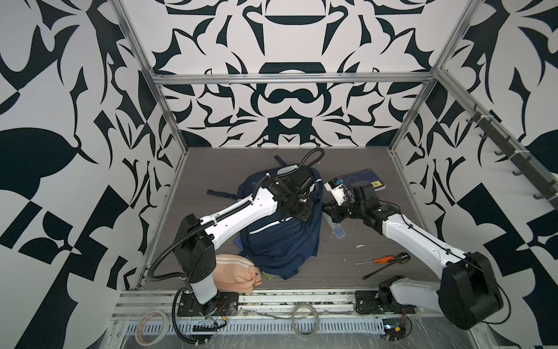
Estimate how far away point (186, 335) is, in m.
0.707
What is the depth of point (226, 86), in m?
0.999
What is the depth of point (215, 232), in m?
0.452
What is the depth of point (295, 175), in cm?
64.0
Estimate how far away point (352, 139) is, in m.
1.261
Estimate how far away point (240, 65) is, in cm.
93.1
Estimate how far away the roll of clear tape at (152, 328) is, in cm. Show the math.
Real size ≈ 10.1 cm
Opposite edges: (136, 328), (167, 328)
Apparent size = 167 - 136 = 31 px
Focal length ≈ 220 px
Distance = focal length × real size / apparent size = 220 × 10.1 / 31 = 71.7 cm
